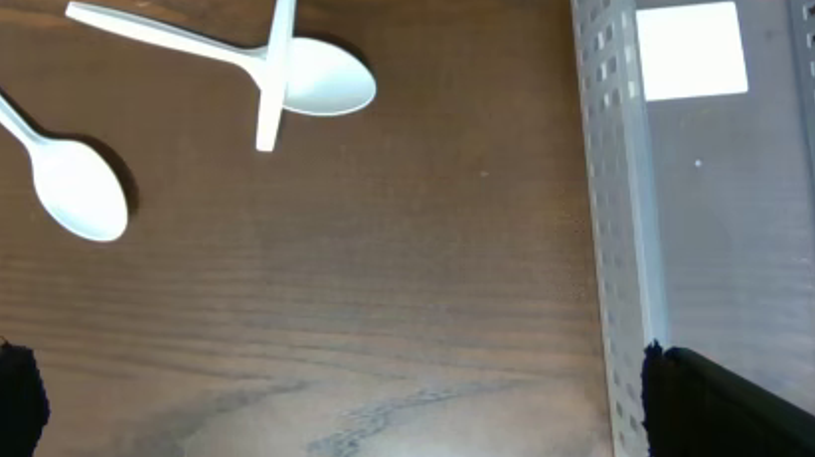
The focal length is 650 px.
Reading the image from its left edge, does the white utensil @ x=76, y=181 come later than the white label @ x=690, y=34?
(a) yes
(b) no
(b) no
To separate the white label @ x=690, y=34 from the white utensil @ x=76, y=181 by inserting the gripper between them, on which side of the white utensil @ x=76, y=181 does it enter in the image, left or right?
(a) left
(b) right
(b) right
